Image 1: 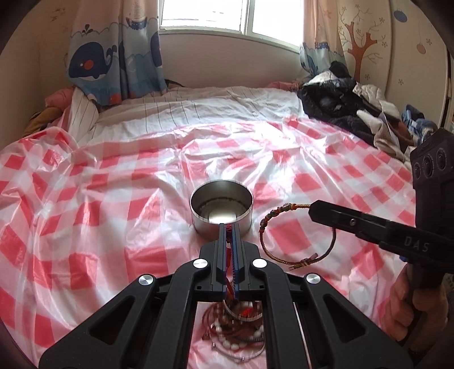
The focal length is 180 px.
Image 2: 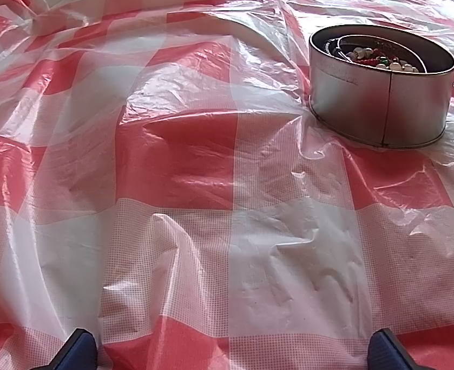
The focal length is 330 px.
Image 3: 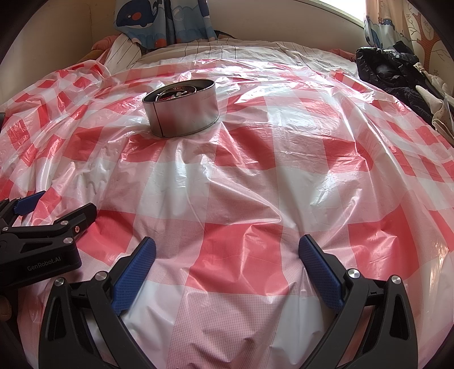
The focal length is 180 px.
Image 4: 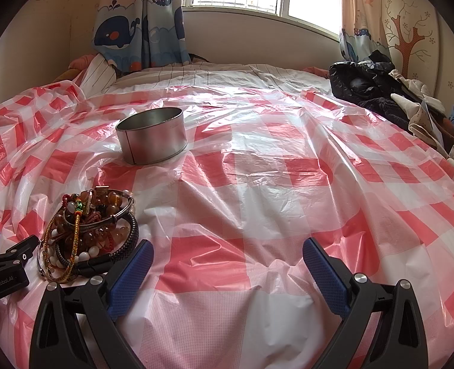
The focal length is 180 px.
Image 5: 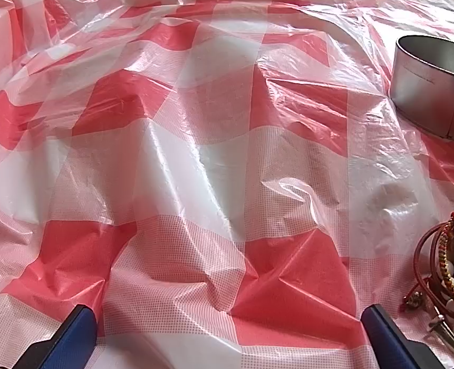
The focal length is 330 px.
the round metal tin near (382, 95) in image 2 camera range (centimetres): 16.1
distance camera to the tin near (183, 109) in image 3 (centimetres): 17.3
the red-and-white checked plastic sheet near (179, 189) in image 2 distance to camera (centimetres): 13.8
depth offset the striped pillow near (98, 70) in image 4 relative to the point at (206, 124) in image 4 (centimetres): 24.4
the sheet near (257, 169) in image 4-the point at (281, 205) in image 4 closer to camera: point at (281, 205) in image 4
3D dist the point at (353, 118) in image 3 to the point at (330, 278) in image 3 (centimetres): 21.9
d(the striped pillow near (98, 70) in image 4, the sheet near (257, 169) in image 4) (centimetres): 84.0
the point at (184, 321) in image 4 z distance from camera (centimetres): 7.8
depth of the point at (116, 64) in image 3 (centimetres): 45.9
